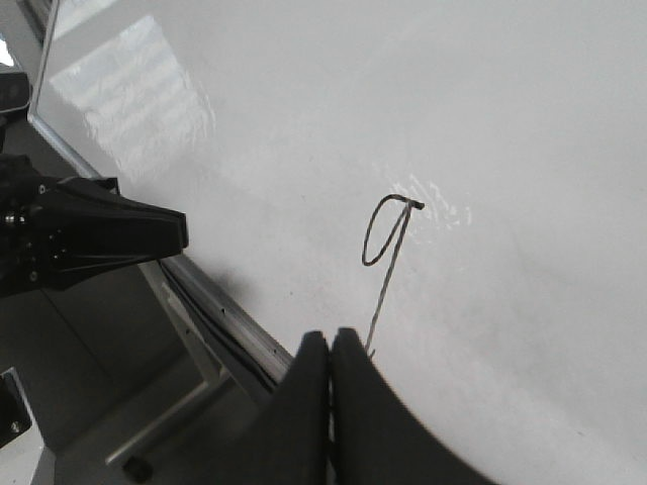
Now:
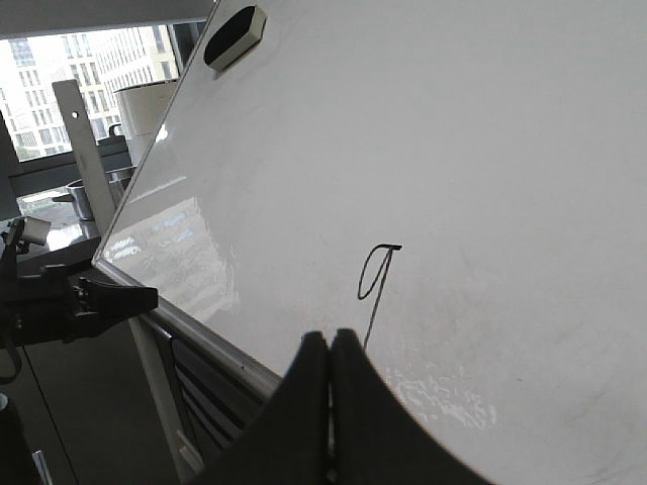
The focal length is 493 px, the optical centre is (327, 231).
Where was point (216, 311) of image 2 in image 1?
hidden
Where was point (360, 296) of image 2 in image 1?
[365, 261]
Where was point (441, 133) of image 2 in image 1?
[495, 33]
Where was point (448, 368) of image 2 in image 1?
[482, 390]
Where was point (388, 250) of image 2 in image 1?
[405, 205]
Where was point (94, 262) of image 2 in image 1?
[31, 119]
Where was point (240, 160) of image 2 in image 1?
[191, 10]
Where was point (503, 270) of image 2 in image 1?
[575, 281]
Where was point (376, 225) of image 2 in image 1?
[388, 164]
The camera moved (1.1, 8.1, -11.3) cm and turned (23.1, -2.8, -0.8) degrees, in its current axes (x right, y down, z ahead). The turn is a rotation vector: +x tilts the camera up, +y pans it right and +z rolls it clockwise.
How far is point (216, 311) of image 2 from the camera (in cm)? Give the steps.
Match in image 1: hidden, so can't triangulate
Depth ≈ 51.6 cm
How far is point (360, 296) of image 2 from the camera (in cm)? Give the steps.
Match in image 1: (365, 261)
Lens distortion: small
With the camera's turn undone = (365, 261) rotated by (-23.1, 2.8, 0.8) degrees = (394, 479)
Disparity in y = 479 − 296 = 183 px
Pixels from centre = 479 − 231 = 248 px
Depth = (focal length × move down − pixels from centre × move ahead) / disparity = (493 × 8.1 − 248 × (-11.3)) / 183 = (3993.3 − (-2802.4)) / 183 = 6795.7 / 183 = 37.1 cm
